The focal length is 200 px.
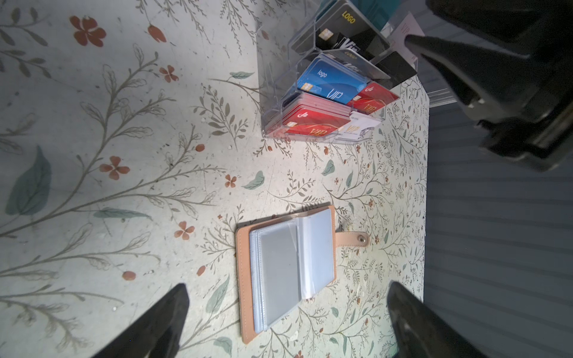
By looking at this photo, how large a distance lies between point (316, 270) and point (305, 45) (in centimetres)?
23.2

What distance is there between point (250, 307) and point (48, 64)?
0.222 meters

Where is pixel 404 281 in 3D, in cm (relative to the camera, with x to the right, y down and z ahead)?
(30.4, 24.7, 52.0)

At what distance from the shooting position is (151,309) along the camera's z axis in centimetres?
7.6

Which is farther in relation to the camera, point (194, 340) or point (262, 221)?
point (262, 221)

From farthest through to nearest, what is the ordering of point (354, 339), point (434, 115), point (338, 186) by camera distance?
point (434, 115)
point (354, 339)
point (338, 186)

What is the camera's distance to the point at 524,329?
0.529 meters

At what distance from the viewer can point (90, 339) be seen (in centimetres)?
12.5

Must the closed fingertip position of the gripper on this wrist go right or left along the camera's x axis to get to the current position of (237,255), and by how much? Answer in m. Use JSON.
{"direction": "left", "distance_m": 0.046}

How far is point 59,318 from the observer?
11.6 cm

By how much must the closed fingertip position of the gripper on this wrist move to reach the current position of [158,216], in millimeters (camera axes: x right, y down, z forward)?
(-95, -25, 56)

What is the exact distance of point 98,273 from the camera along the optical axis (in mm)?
127

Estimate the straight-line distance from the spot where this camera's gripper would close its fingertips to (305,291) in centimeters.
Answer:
17.6

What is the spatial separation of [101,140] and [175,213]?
0.213 feet

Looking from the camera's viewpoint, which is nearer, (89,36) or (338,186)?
(89,36)

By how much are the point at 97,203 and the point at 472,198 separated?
0.872 meters

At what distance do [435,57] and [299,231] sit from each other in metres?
0.190

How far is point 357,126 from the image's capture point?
28.2 cm

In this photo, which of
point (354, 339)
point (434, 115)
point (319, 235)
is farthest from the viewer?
point (434, 115)

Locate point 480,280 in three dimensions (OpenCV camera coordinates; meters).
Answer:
(0.575, 0.280, 0.596)

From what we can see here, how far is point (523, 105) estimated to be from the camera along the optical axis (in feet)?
0.338

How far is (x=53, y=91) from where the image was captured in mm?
115

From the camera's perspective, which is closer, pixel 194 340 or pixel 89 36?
pixel 89 36

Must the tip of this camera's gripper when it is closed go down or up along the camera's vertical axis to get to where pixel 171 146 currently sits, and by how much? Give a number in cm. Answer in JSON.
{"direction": "up", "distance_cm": 7.5}

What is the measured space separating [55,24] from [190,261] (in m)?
0.164

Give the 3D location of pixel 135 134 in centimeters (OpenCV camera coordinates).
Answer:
(-10.6, -2.9, 14.1)

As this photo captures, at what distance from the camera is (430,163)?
0.727 m
